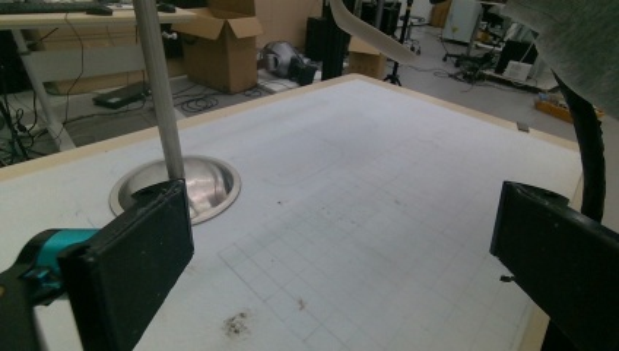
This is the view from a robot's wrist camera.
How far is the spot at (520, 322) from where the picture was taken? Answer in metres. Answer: The spot at (520, 322) sits about 0.273 metres away.
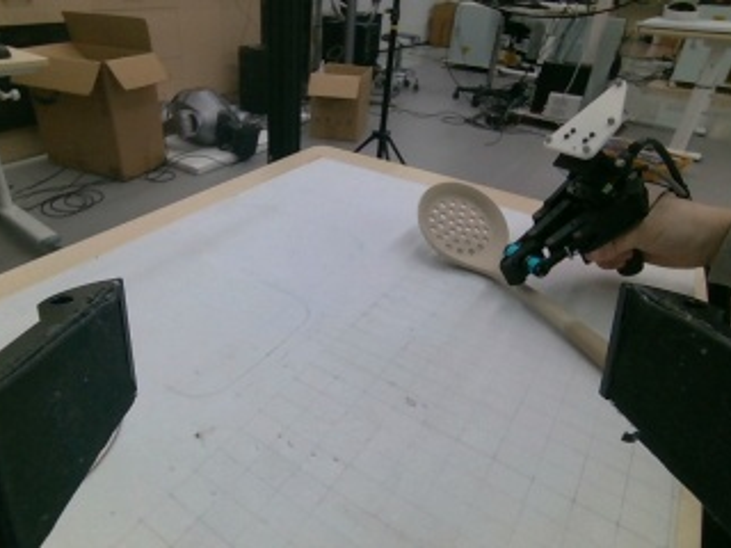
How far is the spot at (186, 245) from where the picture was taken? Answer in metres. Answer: The spot at (186, 245) sits about 0.511 metres away.
